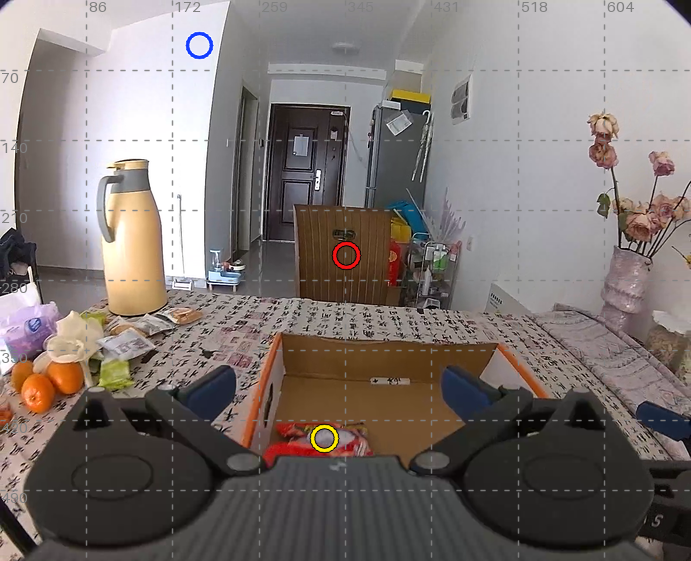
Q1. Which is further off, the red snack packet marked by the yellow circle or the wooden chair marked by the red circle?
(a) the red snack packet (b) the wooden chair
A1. b

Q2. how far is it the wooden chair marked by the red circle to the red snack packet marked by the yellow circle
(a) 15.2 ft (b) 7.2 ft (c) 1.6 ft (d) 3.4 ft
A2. d

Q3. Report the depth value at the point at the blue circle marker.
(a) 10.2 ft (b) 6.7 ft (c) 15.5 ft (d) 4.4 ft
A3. b

